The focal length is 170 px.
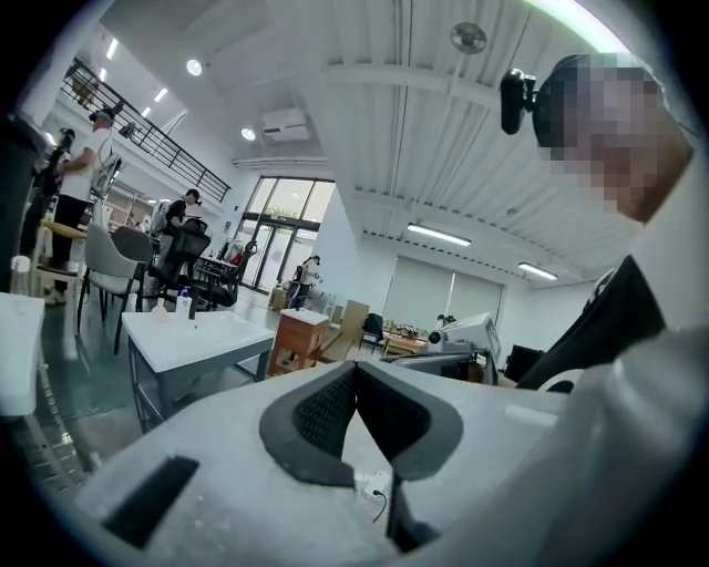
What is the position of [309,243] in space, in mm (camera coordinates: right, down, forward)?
(-1477, -1192, 5253)

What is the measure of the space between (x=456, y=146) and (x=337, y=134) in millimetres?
1303

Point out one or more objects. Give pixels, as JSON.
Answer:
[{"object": "counter", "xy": [193, 333]}]

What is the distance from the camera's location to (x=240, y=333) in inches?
30.81

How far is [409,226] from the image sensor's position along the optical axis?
9.241ft

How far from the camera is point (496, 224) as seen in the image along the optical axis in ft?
7.582

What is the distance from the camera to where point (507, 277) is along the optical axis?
418.8 centimetres

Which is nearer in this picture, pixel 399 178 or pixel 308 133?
pixel 399 178

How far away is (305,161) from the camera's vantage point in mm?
4868

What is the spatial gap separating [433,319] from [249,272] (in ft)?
20.151

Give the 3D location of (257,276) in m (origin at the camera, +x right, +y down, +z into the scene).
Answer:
(-3.372, -0.117, 5.304)

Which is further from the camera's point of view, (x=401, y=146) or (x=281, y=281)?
(x=281, y=281)

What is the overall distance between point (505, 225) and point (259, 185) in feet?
26.063

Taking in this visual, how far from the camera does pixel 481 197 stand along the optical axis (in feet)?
6.281

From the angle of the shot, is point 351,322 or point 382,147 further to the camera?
point 351,322

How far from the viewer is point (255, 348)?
0.788m

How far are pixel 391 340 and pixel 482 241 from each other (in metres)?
3.058

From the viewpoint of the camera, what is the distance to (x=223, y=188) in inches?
204.35
